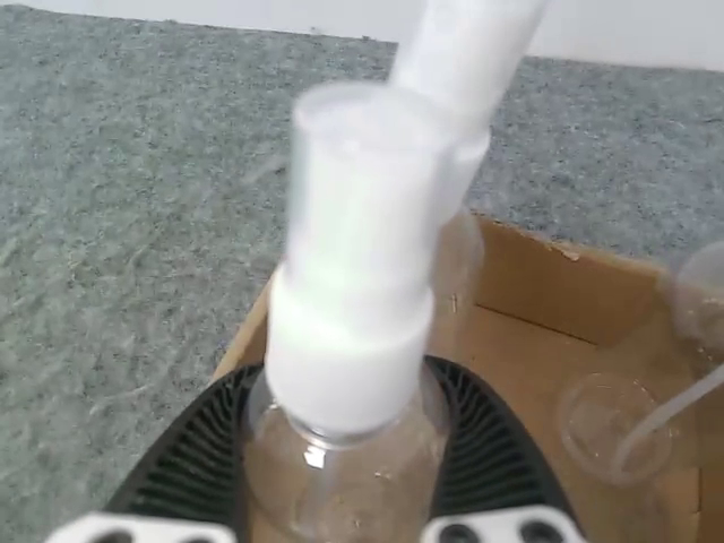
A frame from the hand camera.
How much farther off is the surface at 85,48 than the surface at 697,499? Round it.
5 inches.
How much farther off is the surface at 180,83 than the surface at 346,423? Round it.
8 inches.
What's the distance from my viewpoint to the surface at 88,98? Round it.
11 inches.
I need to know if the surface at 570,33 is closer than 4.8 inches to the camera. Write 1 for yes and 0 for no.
0
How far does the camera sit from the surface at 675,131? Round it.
11 inches.
